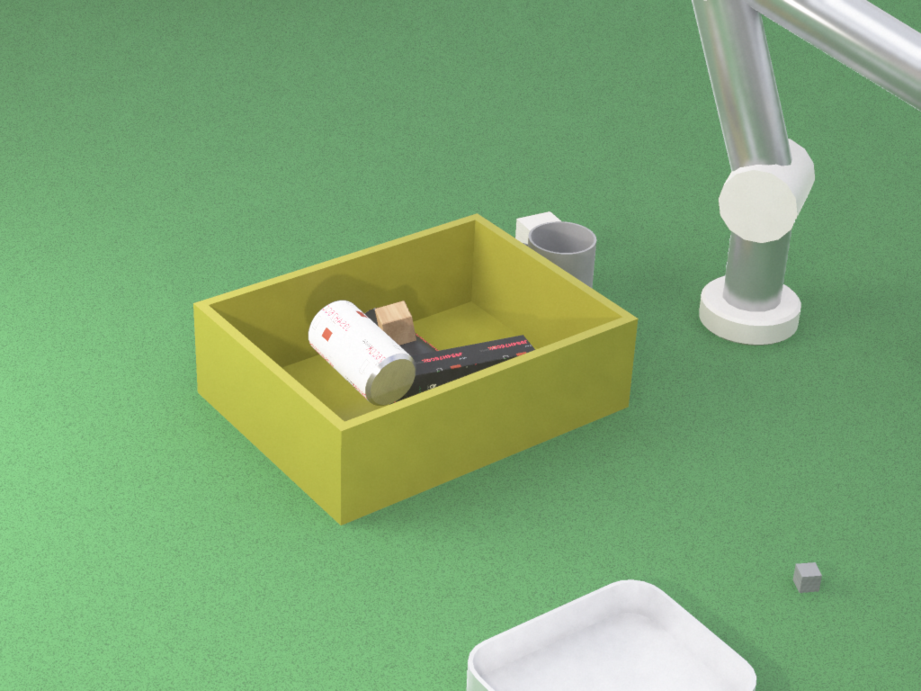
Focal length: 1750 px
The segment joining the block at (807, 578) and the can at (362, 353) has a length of 0.52 metres.
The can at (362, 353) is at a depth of 1.88 metres.
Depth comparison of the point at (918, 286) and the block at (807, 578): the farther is the point at (918, 286).
